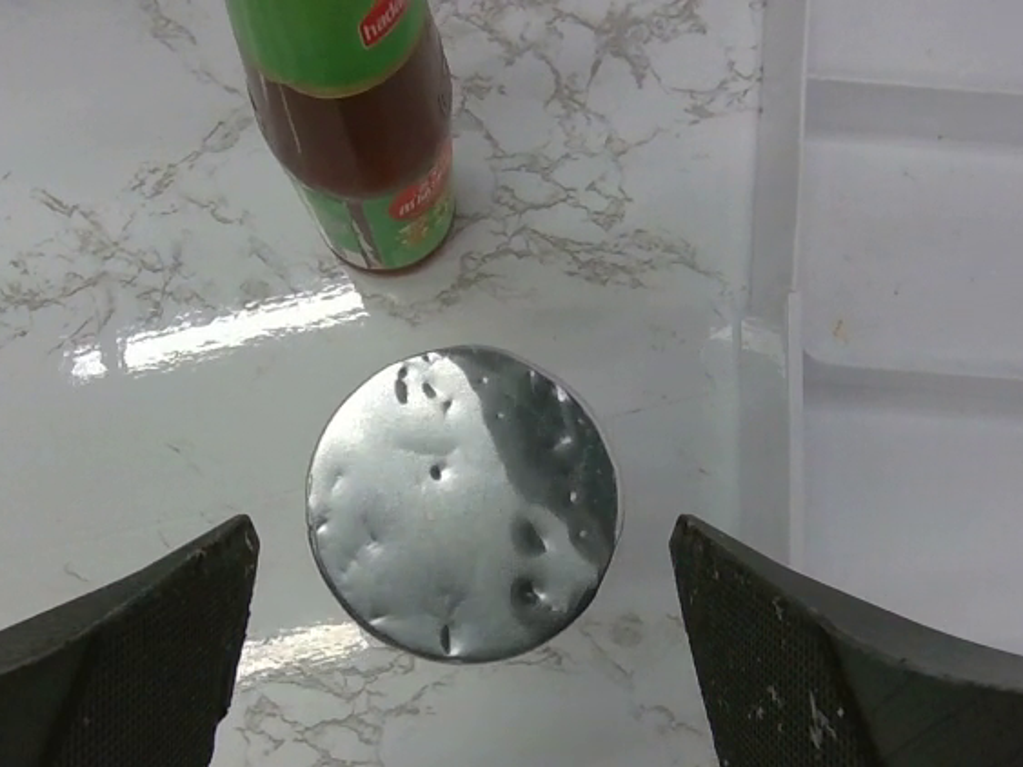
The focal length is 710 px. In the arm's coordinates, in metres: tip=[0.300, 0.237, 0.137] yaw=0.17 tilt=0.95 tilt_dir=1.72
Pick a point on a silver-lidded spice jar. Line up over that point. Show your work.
Silver-lidded spice jar: pixel (464, 500)
Going straight down, the gripper lands at: (460, 536)
Offset right in the image ≈ 0.000 m
Offset up in the image ≈ 0.007 m
Image right, in the arm's axes = (cos(yaw), sin(yaw)) = (cos(0.17), sin(0.17)) = (0.986, 0.169)
Image up, in the arm's axes = (-sin(yaw), cos(yaw)) = (-0.169, 0.986)
Move = offset right * image right + offset up * image up = 0.000 * (0.986, 0.169) + 0.007 * (-0.169, 0.986) = (-0.001, 0.007) m
Target = tip + move = (0.300, 0.237) + (-0.001, 0.007) = (0.299, 0.244) m
Distance to move = sqrt((-0.001)^2 + 0.007^2) = 0.007 m
Lined up to begin with (within 0.02 m)? 0.007 < 0.02, so yes
